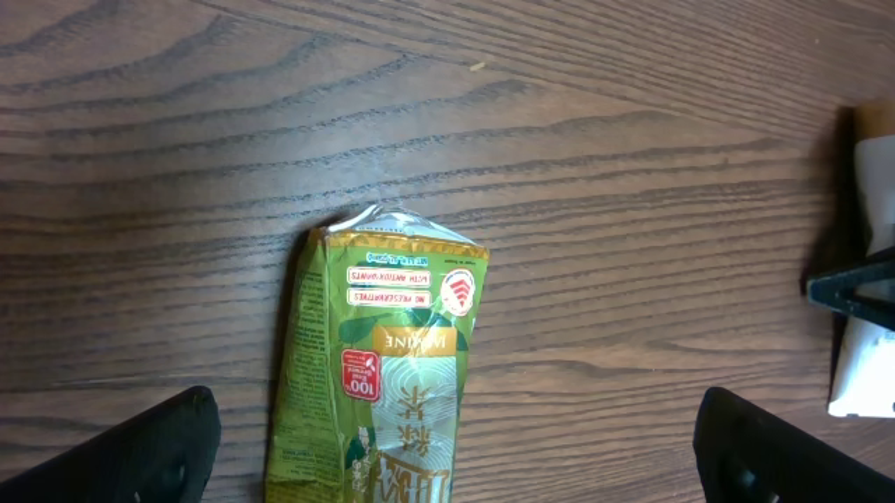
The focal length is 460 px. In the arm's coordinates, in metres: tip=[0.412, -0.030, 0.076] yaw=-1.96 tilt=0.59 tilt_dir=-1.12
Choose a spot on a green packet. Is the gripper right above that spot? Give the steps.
Green packet: at (389, 280)
Where the gripper would land: (391, 366)
Offset right in the image ~ 0.000 m
Offset up in the image ~ 0.025 m
Image right, in the arm's axes = (cos(yaw), sin(yaw)) = (cos(-1.96), sin(-1.96)) = (-0.379, -0.925)
Image up, in the arm's axes = (-sin(yaw), cos(yaw)) = (0.925, -0.379)
Move = offset right * image right + offset up * image up = 0.000 * (-0.379, -0.925) + 0.025 * (0.925, -0.379) = (0.023, -0.009) m
New position = tip + move = (0.412, -0.030) + (0.023, -0.009) = (0.435, -0.039) m
Length of the move = sqrt(0.023**2 + (-0.009)**2) = 0.025 m
Lined up (within 0.02 m)? 0.025 >= 0.02, so no
